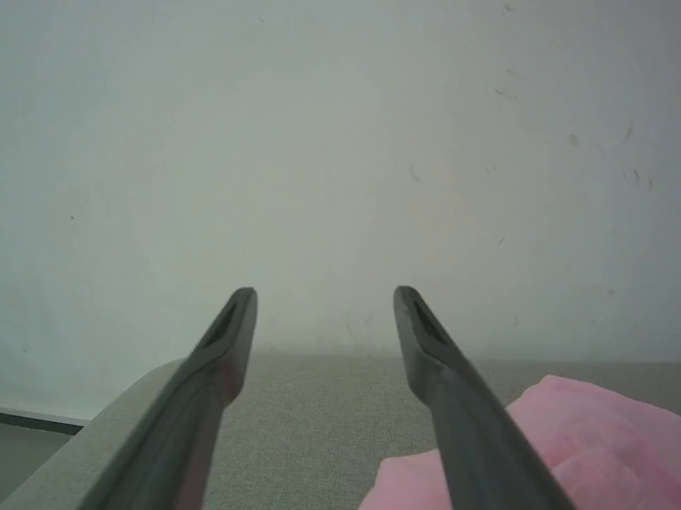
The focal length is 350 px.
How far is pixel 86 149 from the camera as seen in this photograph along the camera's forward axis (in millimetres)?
548

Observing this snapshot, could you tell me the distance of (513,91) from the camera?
1.391 feet

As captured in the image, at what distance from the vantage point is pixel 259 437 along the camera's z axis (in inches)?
13.83

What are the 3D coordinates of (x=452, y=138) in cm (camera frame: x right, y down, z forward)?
(14.7, -15.4, 45.5)

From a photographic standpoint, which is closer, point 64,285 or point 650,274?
point 650,274

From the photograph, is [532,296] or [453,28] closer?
[453,28]

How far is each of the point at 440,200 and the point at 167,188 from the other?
0.426 meters

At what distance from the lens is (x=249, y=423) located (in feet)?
1.219

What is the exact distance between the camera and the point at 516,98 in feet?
1.399

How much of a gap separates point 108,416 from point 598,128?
27.77 inches

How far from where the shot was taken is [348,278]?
559 millimetres

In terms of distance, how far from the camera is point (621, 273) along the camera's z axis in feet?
1.580

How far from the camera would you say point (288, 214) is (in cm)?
53.5

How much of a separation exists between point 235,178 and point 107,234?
0.898 ft

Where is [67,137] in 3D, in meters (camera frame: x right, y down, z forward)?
(-0.449, -0.193, 0.547)

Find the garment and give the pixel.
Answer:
[630, 446]

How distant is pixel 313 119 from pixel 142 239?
36.4cm

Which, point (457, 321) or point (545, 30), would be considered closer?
point (545, 30)
